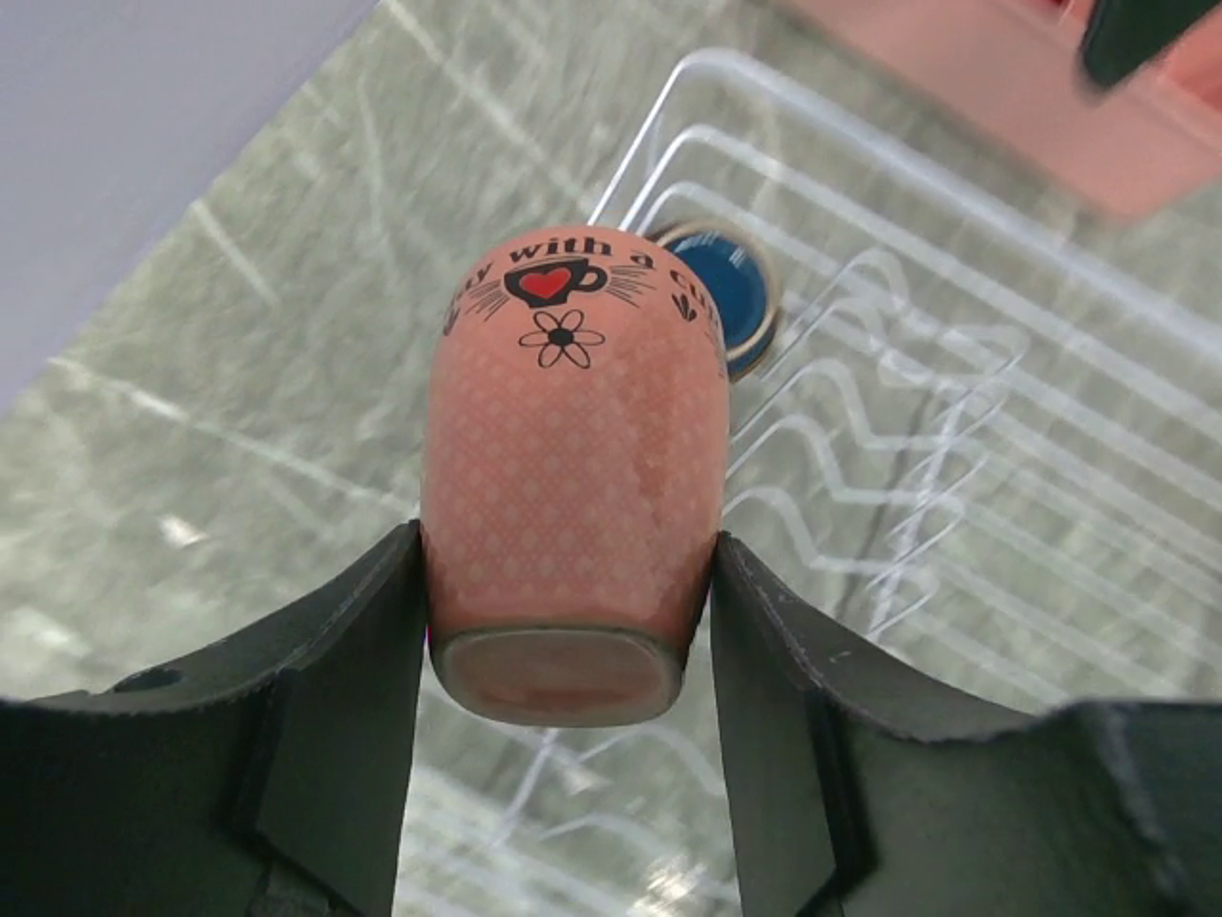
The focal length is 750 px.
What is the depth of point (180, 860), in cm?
6.1
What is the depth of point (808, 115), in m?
0.418
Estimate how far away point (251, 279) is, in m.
0.341
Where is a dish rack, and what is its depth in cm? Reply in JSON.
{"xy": [978, 438], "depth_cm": 39.1}
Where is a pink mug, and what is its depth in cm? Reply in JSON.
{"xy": [579, 438], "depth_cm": 12.6}
